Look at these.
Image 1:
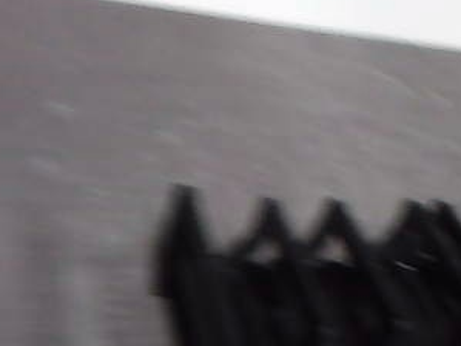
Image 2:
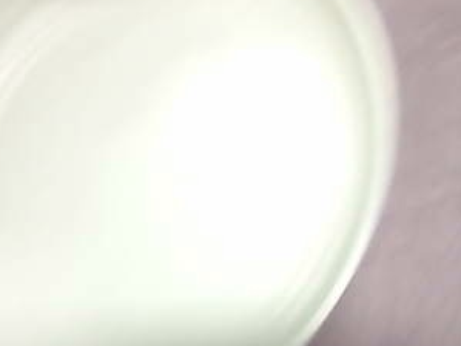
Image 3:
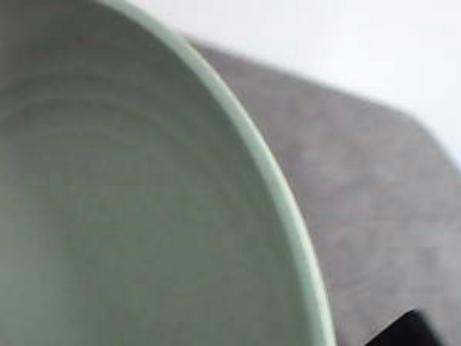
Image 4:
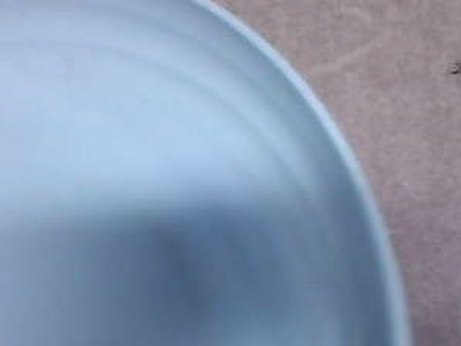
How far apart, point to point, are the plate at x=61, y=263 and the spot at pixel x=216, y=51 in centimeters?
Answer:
5.9 cm
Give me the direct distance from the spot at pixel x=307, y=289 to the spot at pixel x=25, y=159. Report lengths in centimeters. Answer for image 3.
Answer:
10.3 cm
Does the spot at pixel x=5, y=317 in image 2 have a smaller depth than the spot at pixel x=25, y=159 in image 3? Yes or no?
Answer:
no
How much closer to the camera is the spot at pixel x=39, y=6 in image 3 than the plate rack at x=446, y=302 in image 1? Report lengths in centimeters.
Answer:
23.1 cm
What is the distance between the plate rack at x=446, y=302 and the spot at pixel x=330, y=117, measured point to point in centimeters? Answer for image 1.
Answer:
28.0 cm
